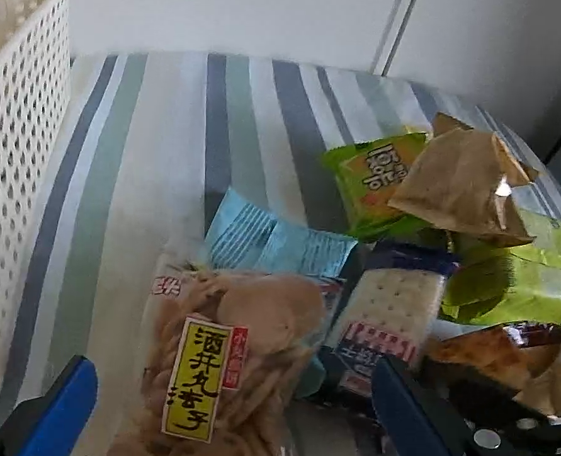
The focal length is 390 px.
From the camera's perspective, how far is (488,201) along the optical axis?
17.8 centimetres

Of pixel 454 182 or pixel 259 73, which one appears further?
pixel 259 73

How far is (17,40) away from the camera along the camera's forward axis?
0.416 ft

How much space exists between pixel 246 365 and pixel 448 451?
2.67 inches

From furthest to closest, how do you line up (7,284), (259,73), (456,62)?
(456,62) → (259,73) → (7,284)

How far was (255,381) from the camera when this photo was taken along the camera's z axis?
4.46 inches

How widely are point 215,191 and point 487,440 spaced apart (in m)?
0.199

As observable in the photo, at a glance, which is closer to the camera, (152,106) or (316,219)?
(316,219)

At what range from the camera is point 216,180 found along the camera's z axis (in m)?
0.240

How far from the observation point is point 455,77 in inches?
17.08

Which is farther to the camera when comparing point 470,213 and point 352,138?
point 352,138

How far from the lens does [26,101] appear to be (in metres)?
0.161

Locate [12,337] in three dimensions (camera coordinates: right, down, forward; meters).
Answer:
(-0.123, 0.050, 0.143)

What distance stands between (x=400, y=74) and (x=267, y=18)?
17.3cm

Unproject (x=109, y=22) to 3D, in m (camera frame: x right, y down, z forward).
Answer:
(-0.146, -0.189, 0.290)

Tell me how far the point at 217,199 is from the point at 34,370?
14.0 cm

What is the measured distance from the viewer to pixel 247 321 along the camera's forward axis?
0.122 m

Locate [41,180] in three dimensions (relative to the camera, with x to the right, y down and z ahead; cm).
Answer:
(-13.7, -3.0, 19.4)

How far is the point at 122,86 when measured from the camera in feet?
0.936

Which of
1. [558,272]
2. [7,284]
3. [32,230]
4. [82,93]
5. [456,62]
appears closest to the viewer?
[7,284]

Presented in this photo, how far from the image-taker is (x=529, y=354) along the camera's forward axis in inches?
6.48

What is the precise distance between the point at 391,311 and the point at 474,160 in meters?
0.093

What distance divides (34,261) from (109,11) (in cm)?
24.0
